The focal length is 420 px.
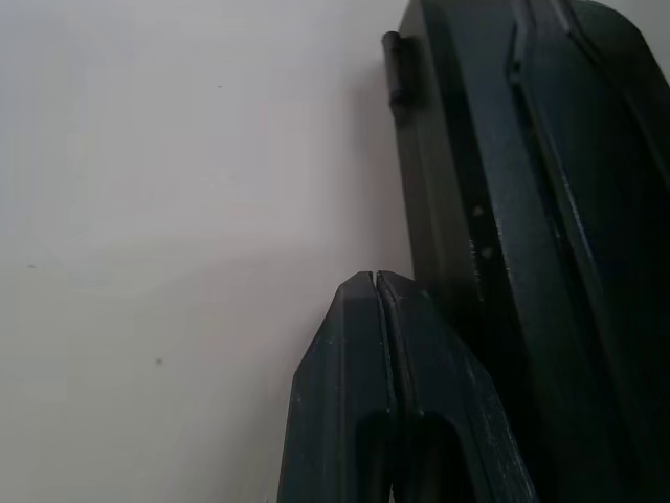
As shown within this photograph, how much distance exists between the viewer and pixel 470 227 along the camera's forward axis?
0.269ft

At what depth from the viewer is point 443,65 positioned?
10.3cm

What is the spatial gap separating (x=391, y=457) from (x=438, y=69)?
0.292ft

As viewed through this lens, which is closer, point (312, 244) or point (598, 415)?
point (598, 415)

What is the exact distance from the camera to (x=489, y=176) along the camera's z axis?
0.086m

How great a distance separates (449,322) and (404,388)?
0.070 feet

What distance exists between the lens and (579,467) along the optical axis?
6.4cm

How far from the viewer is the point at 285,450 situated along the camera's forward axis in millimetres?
56

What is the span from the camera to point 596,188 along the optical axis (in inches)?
3.48

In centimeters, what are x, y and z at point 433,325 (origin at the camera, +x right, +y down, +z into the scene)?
(1.7, 1.3, 7.3)

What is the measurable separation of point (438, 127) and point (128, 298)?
83 millimetres

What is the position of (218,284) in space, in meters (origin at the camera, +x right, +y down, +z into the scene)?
(-0.028, 0.007, 0.100)

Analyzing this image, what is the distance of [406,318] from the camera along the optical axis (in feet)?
0.242

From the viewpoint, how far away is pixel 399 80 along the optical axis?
0.386 ft

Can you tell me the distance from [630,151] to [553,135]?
2.1cm

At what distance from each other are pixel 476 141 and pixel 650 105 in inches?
2.12

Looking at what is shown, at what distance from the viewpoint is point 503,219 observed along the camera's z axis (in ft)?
0.268

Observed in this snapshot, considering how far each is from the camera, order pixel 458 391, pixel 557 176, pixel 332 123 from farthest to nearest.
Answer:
pixel 332 123, pixel 557 176, pixel 458 391

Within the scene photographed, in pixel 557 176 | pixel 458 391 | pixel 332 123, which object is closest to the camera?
pixel 458 391

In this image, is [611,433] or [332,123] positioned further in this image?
[332,123]

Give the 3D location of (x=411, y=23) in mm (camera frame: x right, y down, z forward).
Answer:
(23, -68, 121)

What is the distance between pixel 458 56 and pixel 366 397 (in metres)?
0.087

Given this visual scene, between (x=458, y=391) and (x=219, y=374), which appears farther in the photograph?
(x=219, y=374)
